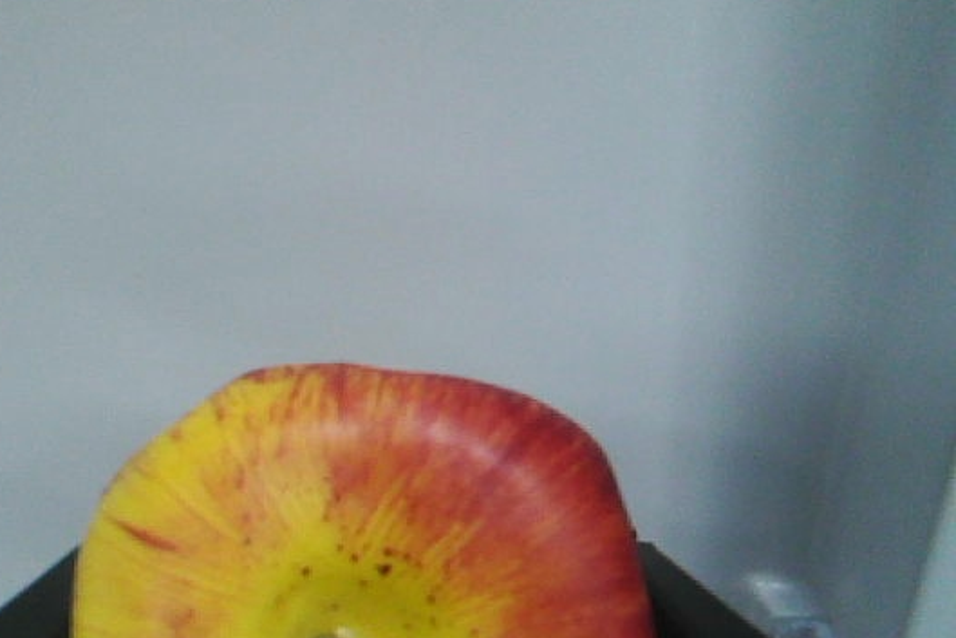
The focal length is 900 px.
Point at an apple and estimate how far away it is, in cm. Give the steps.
Pixel: (364, 609)
Opposite edges: (74, 601), (647, 601)
Size in the image = 647 - 74 = 573 px
Physical size: about 5.8 cm
Distance from the camera = focal length * physical size / size in the image = 900 * 5.8 / 573 = 9.1 cm
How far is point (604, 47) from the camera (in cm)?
16.5
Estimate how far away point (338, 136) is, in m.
0.18
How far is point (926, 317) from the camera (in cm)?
16.7
